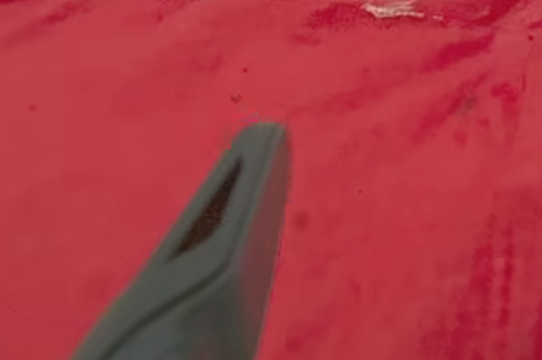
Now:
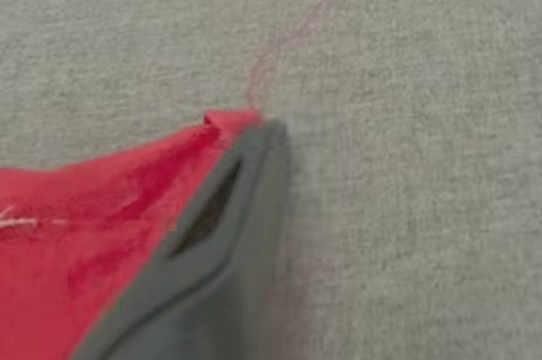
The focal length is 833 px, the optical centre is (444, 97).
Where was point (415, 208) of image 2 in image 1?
out of view
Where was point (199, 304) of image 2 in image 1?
on the gripper
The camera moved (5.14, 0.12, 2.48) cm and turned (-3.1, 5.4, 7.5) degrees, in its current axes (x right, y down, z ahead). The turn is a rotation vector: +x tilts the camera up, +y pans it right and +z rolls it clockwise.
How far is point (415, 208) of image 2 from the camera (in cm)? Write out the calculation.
In image 1: out of view, so can't triangulate
Estimated depth ≈ 17.5 cm
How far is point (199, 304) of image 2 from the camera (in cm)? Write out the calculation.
In image 1: it moves with the camera, so can't triangulate
Estimated depth ≈ 7.8 cm
